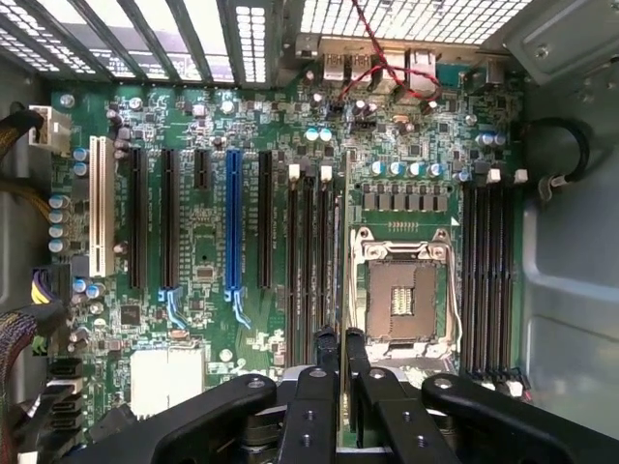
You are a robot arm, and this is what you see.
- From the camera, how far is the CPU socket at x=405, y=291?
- About 26.7 cm.
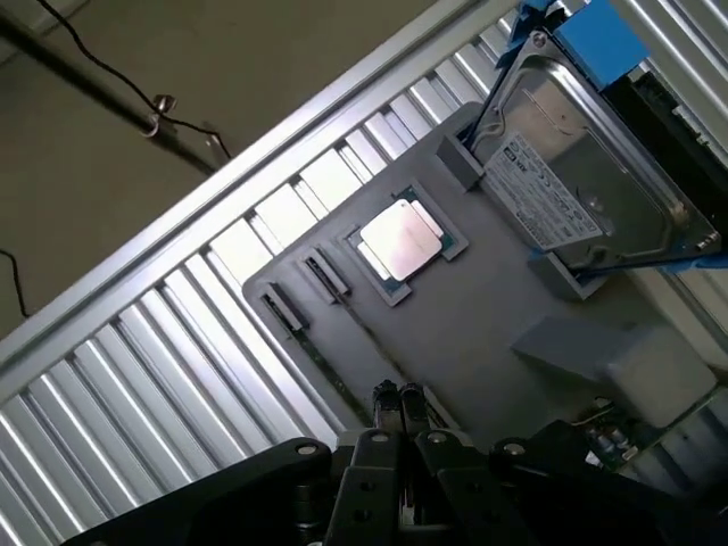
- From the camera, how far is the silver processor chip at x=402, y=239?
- About 28.2 cm.
